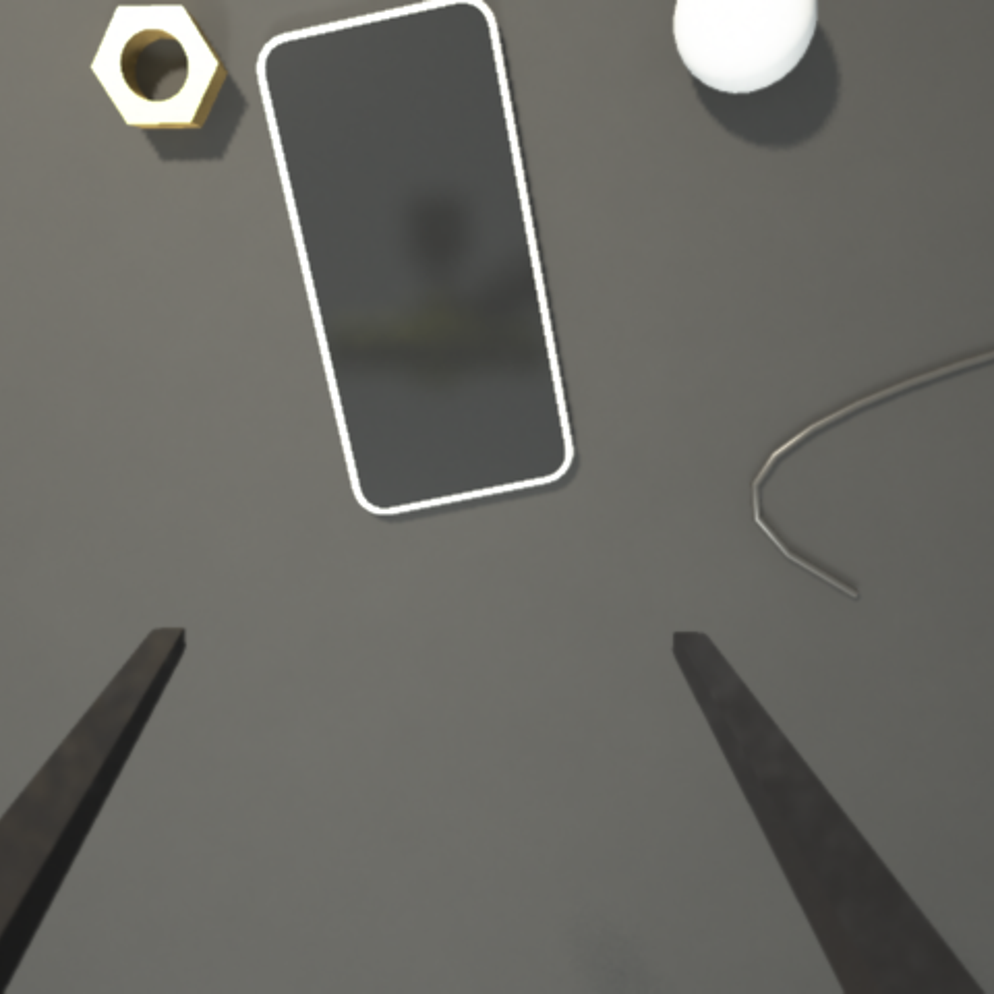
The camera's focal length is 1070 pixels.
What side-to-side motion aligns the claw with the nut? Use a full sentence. The side offset from the fingertips to the nut works out to 91 millimetres left.
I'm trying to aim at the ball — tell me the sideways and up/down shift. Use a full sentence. The sideways and vertical offset from the gripper's axis to the ball is 86 millimetres right and 110 millimetres up.
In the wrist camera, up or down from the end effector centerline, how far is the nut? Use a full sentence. The up/down offset of the nut from the tool axis, in the gripper frame, is 110 millimetres up.
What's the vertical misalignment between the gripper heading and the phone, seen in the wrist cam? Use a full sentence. Measured in the wrist cam image, the phone's vertical distance from the end effector's aim line is 51 millimetres up.
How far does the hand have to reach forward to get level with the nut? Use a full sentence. The remaining forward travel before the fingers are even with the nut is 185 millimetres.
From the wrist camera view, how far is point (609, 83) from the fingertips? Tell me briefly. Distance from the fingertips to point (609, 83): 227 millimetres.
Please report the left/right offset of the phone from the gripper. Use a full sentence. I need to move sideways to line up with the phone, and the move is 4 millimetres left.
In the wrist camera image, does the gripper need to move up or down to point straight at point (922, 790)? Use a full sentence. Per the wrist feed, pointing the jaws at point (922, 790) needs a move down.
